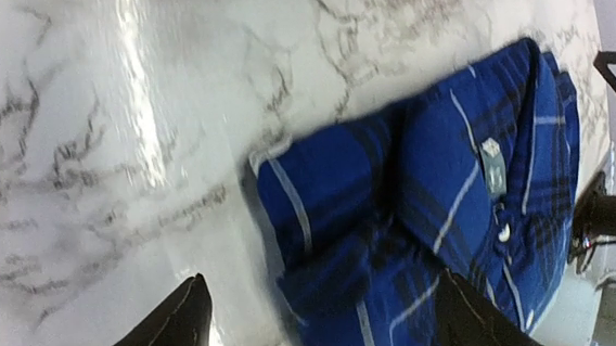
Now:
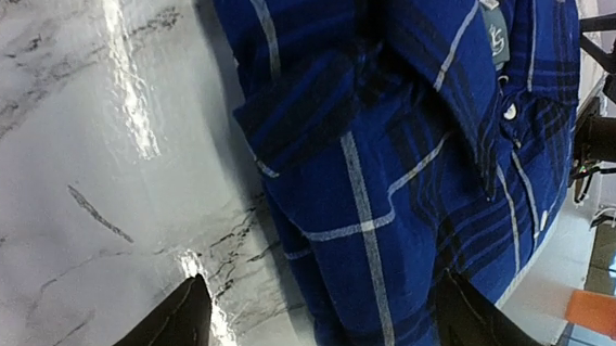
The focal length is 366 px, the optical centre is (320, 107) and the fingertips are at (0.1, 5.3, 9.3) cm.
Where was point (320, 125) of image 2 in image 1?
[341, 298]
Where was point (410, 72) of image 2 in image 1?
[413, 239]
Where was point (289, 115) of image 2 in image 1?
[318, 290]
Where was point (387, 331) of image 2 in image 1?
out of view
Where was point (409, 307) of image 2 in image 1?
out of view
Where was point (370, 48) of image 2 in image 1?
[382, 225]
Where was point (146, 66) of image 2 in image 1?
[203, 234]
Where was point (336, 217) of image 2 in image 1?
out of view
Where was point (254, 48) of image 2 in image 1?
[292, 235]
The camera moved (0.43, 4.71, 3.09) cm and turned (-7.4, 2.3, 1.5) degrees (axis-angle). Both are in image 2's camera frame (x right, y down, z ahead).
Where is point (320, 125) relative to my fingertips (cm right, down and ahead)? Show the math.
Match in image 1: (341, 298)
Lens distortion: too large to triangulate
Depth ~ 9.9 cm
Right of the camera = (x - centre x) * depth / focal length = (320 - 320) * 9.9 / 366 = 0.0 cm
Down from the camera = (y - centre y) * depth / focal length = (125 - 107) * 9.9 / 366 = 0.5 cm
From the fingertips = (right, down, depth) - fingertips = (0.0, 0.5, 9.9) - (0.1, 5.3, 9.3) = (-0.1, -4.8, 0.6) cm
Is that point where the fingertips would close? no
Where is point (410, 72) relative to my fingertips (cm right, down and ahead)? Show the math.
Match in image 1: (413, 239)
Lens distortion: too large to triangulate
Depth ~ 12.8 cm
Right of the camera = (x - centre x) * depth / focal length = (410 - 320) * 12.8 / 366 = 3.1 cm
Down from the camera = (y - centre y) * depth / focal length = (72 - 107) * 12.8 / 366 = -1.2 cm
From the fingertips = (right, down, depth) - fingertips = (3.1, -1.2, 12.8) - (0.1, 5.3, 9.3) = (3.0, -6.5, 3.5) cm
Is that point where the fingertips would close? no
